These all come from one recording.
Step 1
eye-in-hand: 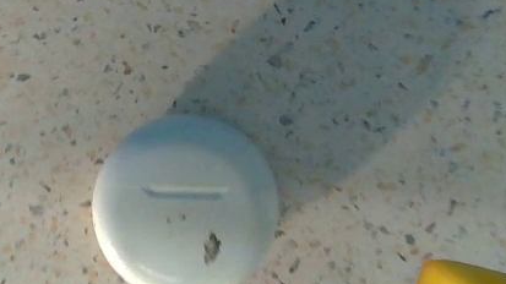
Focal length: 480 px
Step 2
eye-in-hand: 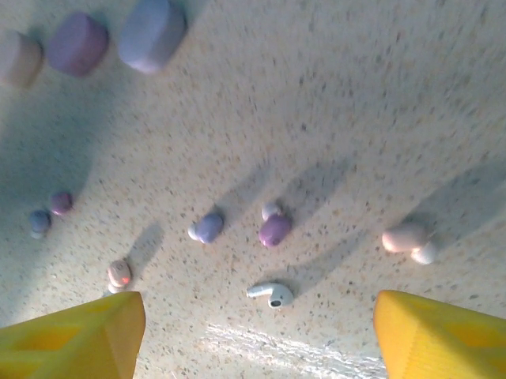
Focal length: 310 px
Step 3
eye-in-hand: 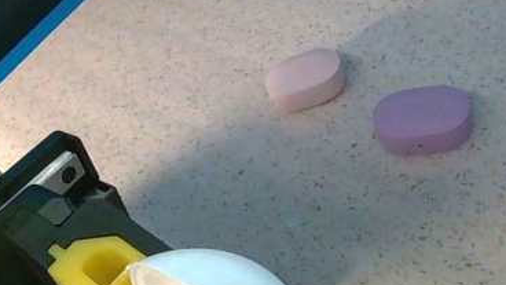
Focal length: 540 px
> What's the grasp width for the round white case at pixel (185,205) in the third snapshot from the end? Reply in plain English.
To grasp the round white case at pixel (185,205) in the third snapshot from the end, the gripper must open about 2 inches.
